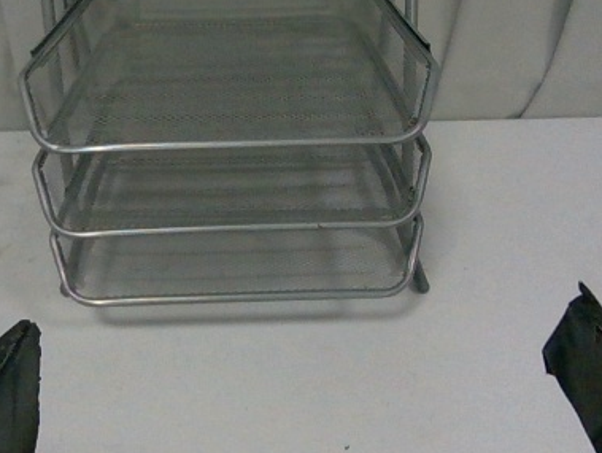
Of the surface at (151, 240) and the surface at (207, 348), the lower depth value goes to the surface at (207, 348).
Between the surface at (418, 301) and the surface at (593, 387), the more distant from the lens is the surface at (418, 301).
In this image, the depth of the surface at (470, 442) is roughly 40.5 cm.
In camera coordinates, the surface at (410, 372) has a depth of 44.9 cm.
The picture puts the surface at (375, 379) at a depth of 44.2 cm.
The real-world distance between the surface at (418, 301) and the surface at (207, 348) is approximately 16.9 cm.
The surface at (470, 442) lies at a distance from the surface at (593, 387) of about 32.9 cm.
